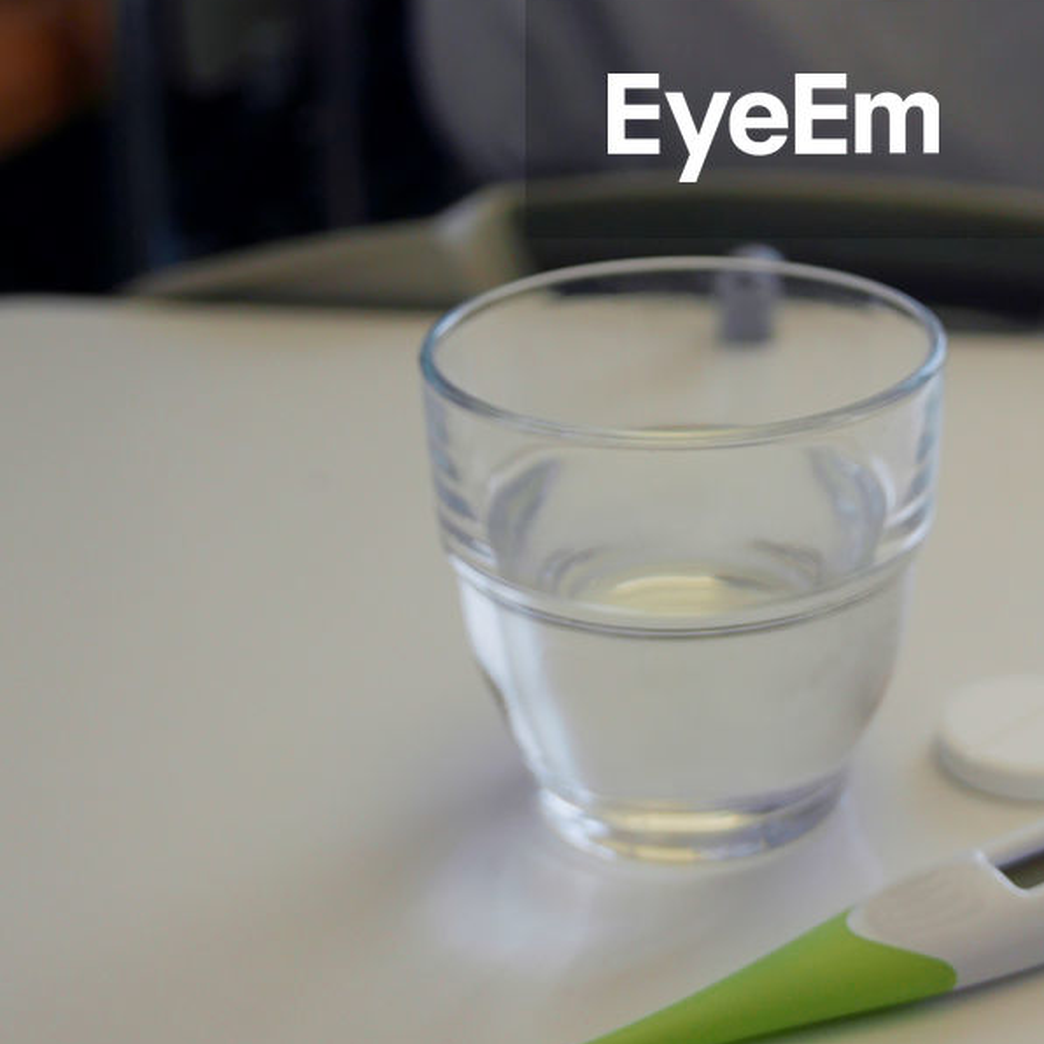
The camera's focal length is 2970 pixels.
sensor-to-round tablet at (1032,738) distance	45 centimetres
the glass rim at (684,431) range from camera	44 centimetres
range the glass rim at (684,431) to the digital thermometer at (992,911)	8 centimetres
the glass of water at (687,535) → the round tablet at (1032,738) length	6 centimetres
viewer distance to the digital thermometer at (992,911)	40 centimetres
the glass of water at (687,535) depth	44 centimetres
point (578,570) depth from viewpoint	44 centimetres
